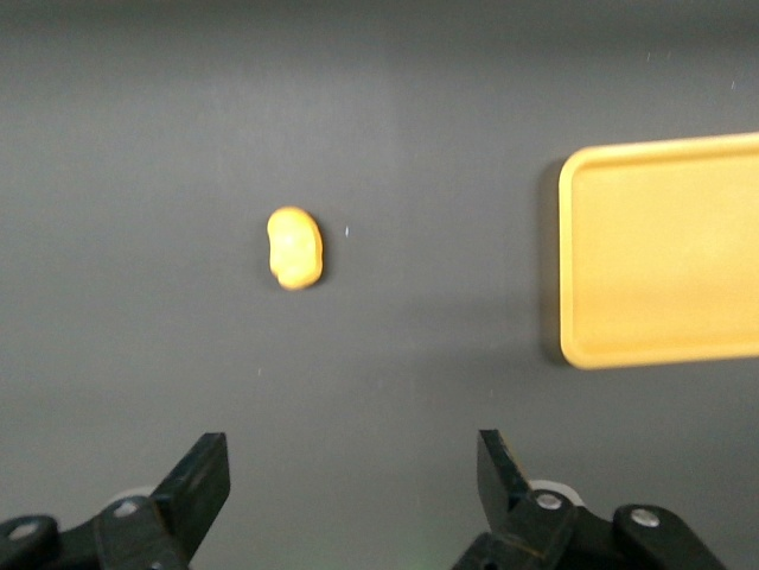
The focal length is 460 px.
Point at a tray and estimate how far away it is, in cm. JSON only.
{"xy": [659, 216], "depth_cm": 56.0}
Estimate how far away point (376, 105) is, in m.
0.542
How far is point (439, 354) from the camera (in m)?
0.600
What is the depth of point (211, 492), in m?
0.138
